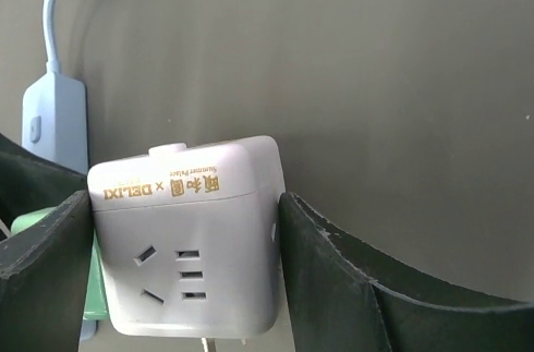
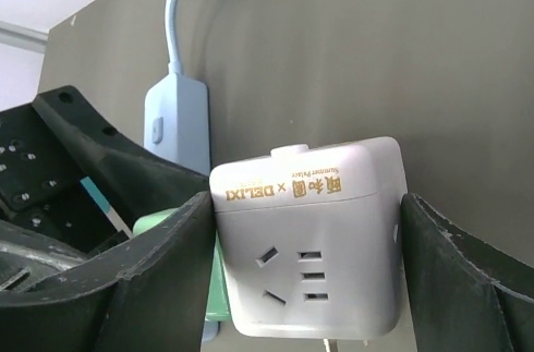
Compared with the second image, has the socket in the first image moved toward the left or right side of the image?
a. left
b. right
a
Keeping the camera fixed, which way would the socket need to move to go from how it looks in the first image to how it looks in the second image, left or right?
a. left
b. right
b
